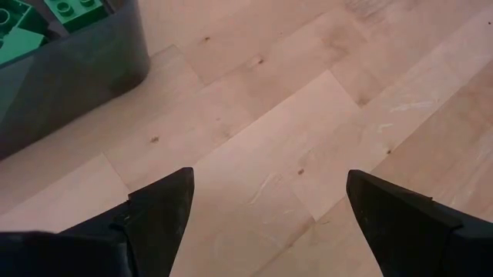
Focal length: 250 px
Q: Could you estimate how far the green block seen at (78, 12) is from the fingertips of the gripper? In meters, please. Leave out the unit.
A: 0.188
